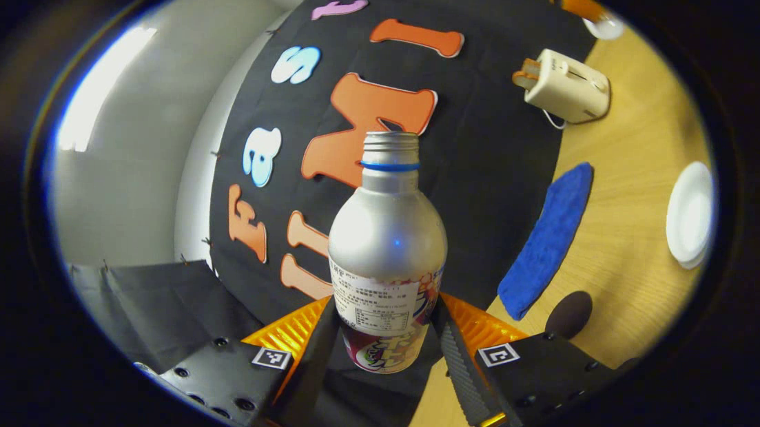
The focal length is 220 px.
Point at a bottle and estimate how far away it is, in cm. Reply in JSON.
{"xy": [388, 240], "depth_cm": 8.1}
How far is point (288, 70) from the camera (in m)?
0.605
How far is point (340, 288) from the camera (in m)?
0.094
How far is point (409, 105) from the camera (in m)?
0.465
